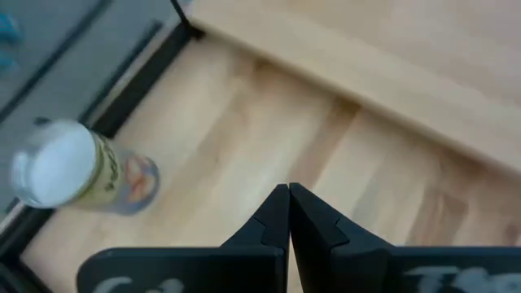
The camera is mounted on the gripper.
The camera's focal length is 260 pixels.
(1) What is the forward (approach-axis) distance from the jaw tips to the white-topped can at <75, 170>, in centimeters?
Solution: Around 8.9 cm to go.
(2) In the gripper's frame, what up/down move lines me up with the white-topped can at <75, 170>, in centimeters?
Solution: You'd move 3.0 cm down.
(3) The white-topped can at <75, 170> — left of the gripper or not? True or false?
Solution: true
